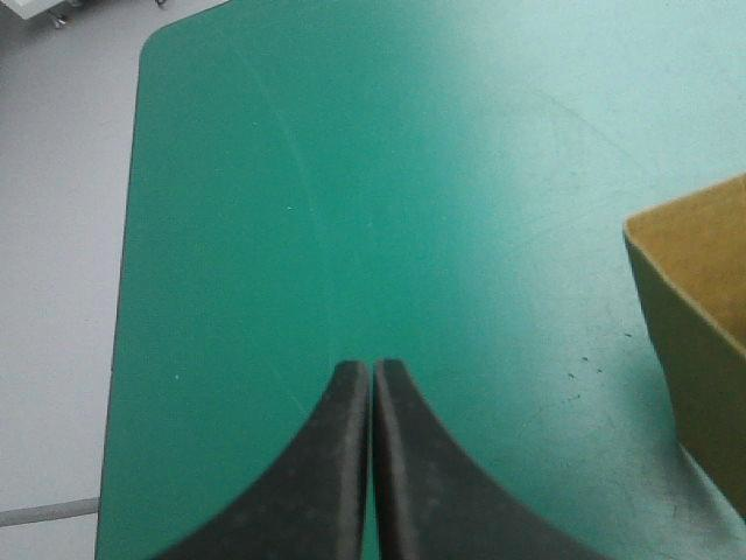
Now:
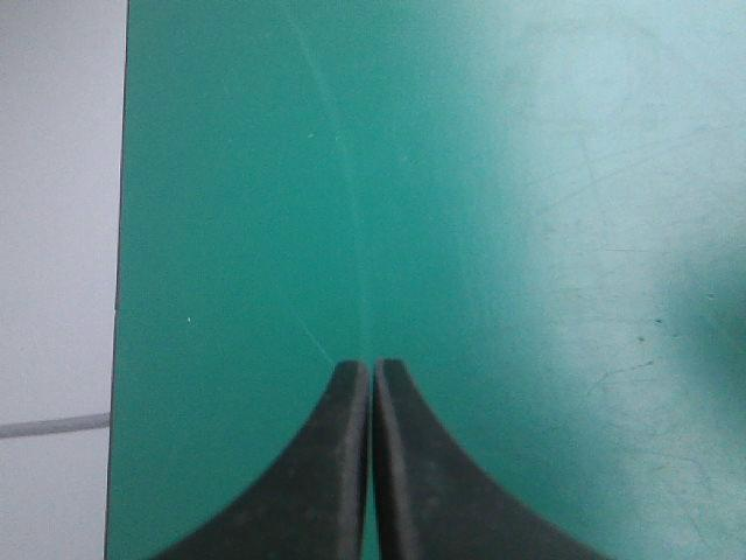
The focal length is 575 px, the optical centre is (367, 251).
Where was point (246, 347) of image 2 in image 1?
[229, 393]
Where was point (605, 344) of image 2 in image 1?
[540, 381]
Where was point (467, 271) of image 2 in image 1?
[423, 319]
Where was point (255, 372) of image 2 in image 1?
[236, 417]
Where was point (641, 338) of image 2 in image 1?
[570, 375]
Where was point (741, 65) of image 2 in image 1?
[648, 139]
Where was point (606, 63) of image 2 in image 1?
[537, 140]
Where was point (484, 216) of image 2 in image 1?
[437, 271]
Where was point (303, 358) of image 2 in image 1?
[279, 402]
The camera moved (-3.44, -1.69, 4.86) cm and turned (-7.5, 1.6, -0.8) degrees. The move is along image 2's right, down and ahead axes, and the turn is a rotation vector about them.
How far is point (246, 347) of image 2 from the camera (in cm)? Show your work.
Match in image 1: (229, 393)
Lens distortion: small
Without the rotation = (229, 393) rotated by (7.5, -1.6, 0.8) degrees = (214, 314)
Disparity in y = 314 - 347 = -33 px
Pixels from centre = 314 - 251 = 63 px
Depth = (focal length * move down - pixels from centre * move ahead) / disparity = (575 * (-1.69) - 63 * 4.86) / (-33) = (-971.75 - 306.18) / (-33) = -1277.93 / (-33) = 38.7 cm
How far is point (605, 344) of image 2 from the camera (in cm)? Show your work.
Match in image 1: (540, 381)
Lens distortion: small
Without the rotation = (540, 381) rotated by (7.5, -1.6, 0.8) degrees = (518, 305)
Disparity in x = 518 - 605 = -87 px
Pixels from centre = 518 - 367 = 151 px
Depth = (focal length * move right - pixels from centre * move ahead) / disparity = (575 * (-3.44) - 151 * 4.86) / (-87) = (-1978 - 733.86) / (-87) = -2711.86 / (-87) = 31.2 cm
